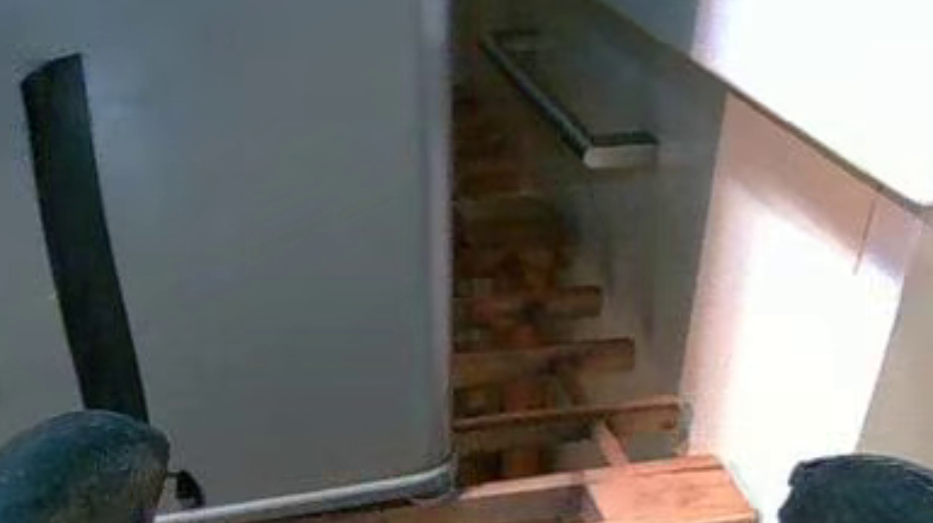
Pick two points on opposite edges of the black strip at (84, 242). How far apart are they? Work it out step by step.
Physical size ≈ 1.6 cm
Edges: (48, 249), (110, 238)
Apparent size = sqrt((110 - 48)^2 + (249 - 238)^2) = 63 px
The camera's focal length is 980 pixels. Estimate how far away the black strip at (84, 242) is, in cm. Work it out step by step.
Distance from the camera = focal length * physical size / apparent size = 980 * 1.6 / 63 = 24.9 cm
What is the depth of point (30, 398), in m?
0.267
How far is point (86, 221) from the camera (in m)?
0.241
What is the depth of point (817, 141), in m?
0.244
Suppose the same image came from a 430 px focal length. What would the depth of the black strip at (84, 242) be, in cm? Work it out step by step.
Distance from the camera = focal length * physical size / apparent size = 430 * 1.6 / 63 = 10.9 cm
